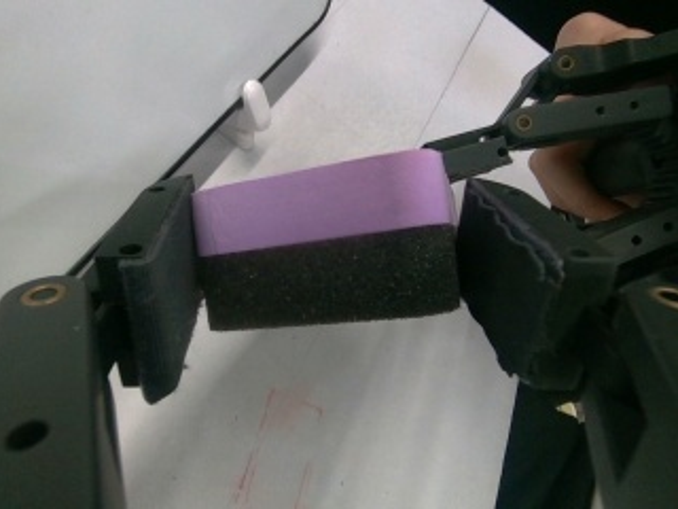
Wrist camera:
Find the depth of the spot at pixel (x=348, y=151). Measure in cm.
The depth is 26.2cm.
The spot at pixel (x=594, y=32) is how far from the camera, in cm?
16.4cm or so.
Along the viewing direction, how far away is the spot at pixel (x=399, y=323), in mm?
Close to 229mm.
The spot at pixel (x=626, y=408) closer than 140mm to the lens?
yes
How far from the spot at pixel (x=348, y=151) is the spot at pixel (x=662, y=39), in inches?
Estimated: 5.8in.
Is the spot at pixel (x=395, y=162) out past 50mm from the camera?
yes
